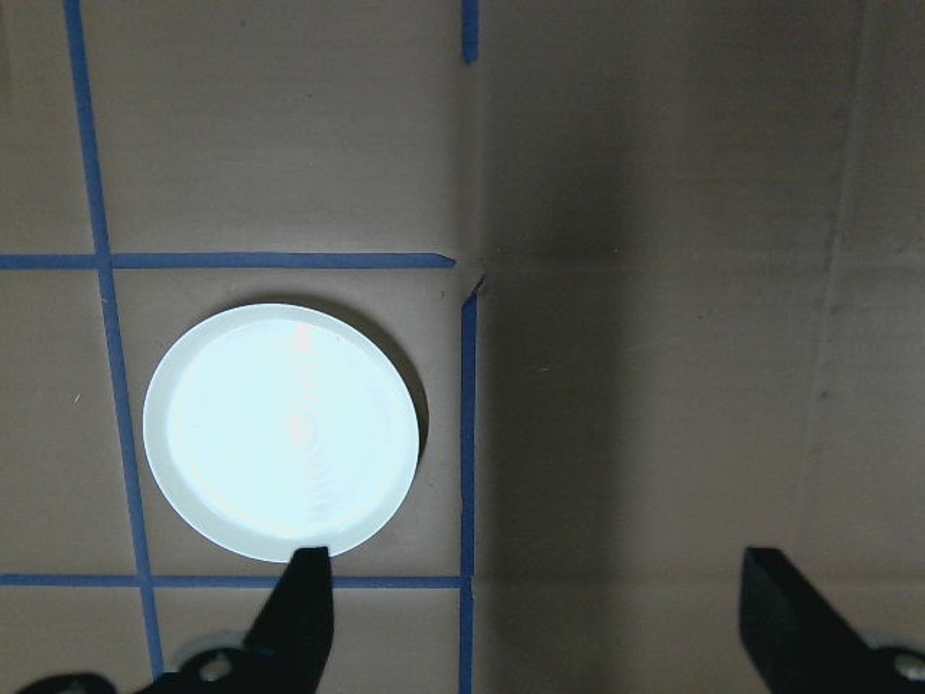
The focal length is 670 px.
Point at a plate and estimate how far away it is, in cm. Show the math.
Position in the image: (281, 420)
Opposite edges: (146, 450), (414, 413)
Size in the image = √((414 − 146)² + (450 − 413)²) = 271 px
Physical size ≈ 18.5 cm
Distance = focal length × physical size / size in the image = 670 × 18.5 / 271 = 45.7 cm
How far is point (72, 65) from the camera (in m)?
0.406
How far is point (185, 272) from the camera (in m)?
0.437
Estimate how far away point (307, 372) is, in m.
0.448
